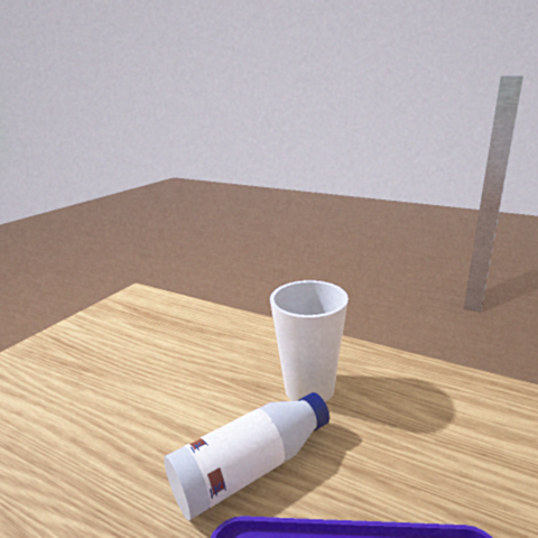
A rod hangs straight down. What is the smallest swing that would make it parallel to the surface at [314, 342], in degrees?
6°.

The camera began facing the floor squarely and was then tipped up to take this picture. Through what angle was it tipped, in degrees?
66°.

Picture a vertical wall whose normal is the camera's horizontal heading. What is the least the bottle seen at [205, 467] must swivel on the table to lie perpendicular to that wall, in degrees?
59°.

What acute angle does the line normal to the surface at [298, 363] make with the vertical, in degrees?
84°.

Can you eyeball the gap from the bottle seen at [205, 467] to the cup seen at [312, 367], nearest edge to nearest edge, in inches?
0.6 inches.

